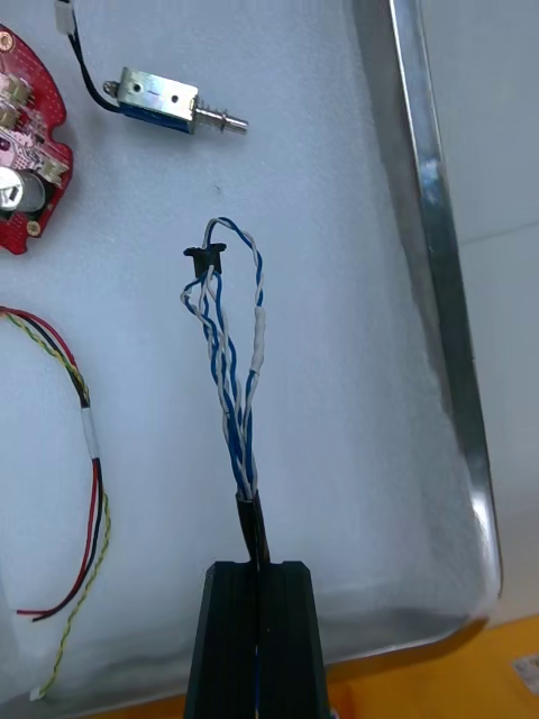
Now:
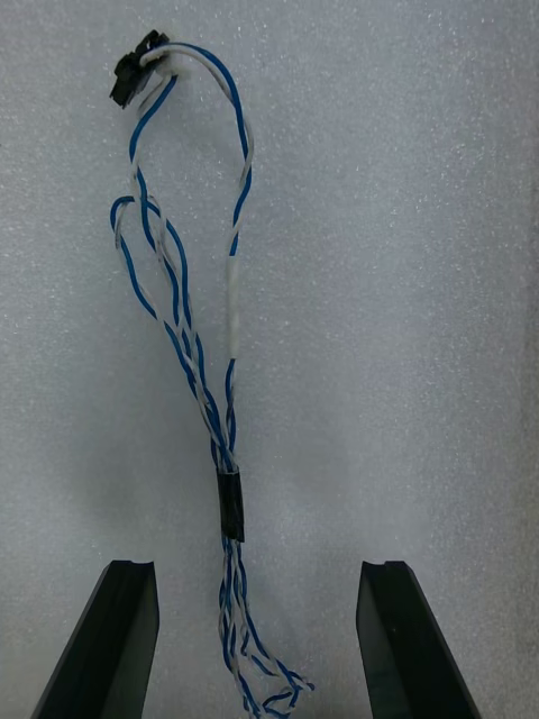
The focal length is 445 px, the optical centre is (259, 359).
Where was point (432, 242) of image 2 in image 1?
[337, 298]
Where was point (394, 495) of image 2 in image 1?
[335, 442]
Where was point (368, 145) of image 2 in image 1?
[298, 255]
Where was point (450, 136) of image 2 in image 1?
[339, 247]
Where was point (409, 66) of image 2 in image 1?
[313, 218]
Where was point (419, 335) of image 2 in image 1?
[336, 347]
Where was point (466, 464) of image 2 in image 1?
[376, 421]
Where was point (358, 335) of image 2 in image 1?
[303, 348]
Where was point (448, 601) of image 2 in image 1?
[380, 514]
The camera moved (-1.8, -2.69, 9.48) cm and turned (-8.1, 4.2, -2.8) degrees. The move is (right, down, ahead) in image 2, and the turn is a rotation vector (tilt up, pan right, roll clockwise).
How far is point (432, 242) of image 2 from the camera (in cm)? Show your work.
Same point in image 1: (337, 298)
Lens distortion: small
Corrected for the turn = (337, 298) rotated by (8.1, -4.2, 2.8) degrees = (310, 236)
Parallax in x = 310 − 432 = -122 px
Pixels from centre = 310 − 259 = 51 px
Depth = (focal length × move right − pixels from centre × move ahead) ÷ parallax = (445 × (-1.8) − 51 × 9.48) ÷ (-122) = (-801 − 483.48) ÷ (-122) = -1284.48 ÷ (-122) = 10.5 cm
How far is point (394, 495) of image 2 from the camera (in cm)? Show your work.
Same point in image 1: (335, 442)
Lens distortion: small
Corrected for the turn = (335, 442) rotated by (8.1, -4.2, 2.8) degrees = (298, 380)
Parallax in y = 380 − 495 = -115 px
Pixels from centre = 380 − 359 = 21 px
Depth = (focal length × move down − pixels from centre × move ahead) ÷ parallax = (445 × (-2.69) − 21 × 9.48) ÷ (-115) = (-1197.05 − 199.08) ÷ (-115) = -1396.13 ÷ (-115) = 12.1 cm
